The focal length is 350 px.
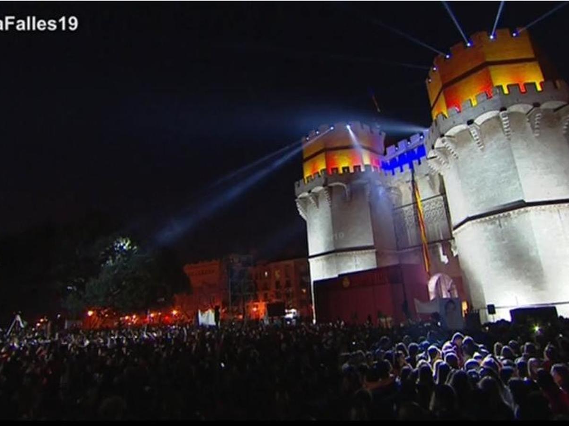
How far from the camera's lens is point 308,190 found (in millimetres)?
33416

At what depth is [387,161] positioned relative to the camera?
34252 millimetres

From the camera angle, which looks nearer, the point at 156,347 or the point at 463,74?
the point at 156,347

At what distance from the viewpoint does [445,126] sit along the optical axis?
22364mm

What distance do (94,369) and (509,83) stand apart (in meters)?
25.1

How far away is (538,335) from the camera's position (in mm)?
9486

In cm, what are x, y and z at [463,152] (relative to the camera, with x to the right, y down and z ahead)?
(1153, -391, 2242)

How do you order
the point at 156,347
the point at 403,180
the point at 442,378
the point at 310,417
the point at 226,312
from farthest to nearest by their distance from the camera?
the point at 226,312
the point at 403,180
the point at 156,347
the point at 442,378
the point at 310,417

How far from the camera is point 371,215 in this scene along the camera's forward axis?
31.1 metres

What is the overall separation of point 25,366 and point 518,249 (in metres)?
21.7

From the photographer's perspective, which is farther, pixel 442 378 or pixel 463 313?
pixel 463 313

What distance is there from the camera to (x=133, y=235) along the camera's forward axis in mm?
43204

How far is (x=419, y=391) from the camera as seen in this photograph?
4995 mm

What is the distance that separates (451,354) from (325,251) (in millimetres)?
24861

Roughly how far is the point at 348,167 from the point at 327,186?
2644 millimetres

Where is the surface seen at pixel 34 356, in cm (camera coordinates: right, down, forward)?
(-750, 434, 1088)

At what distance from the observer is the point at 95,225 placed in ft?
139

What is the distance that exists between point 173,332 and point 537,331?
711 inches

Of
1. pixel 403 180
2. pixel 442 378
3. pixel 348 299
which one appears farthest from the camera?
pixel 403 180

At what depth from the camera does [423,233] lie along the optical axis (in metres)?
29.7

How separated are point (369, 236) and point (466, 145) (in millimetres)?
11209

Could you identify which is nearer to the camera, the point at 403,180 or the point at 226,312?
the point at 403,180

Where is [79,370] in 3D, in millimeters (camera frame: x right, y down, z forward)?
(-4719, 3651, 8305)
